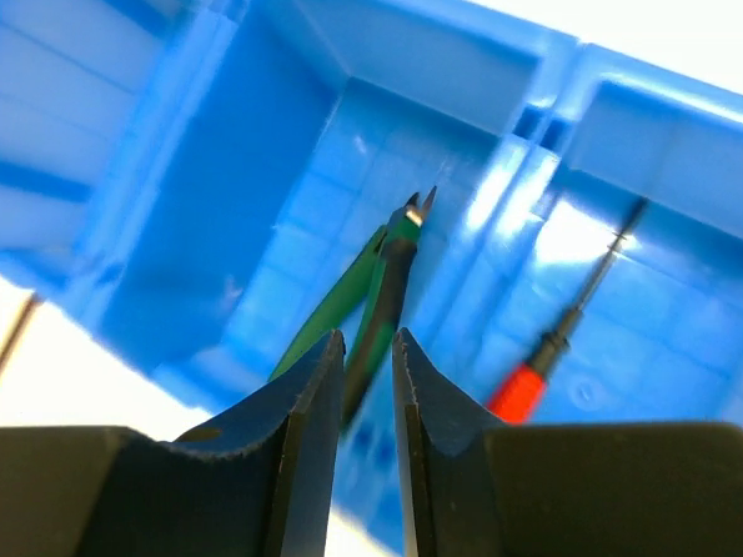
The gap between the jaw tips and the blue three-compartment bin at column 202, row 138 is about 14.5 centimeters.
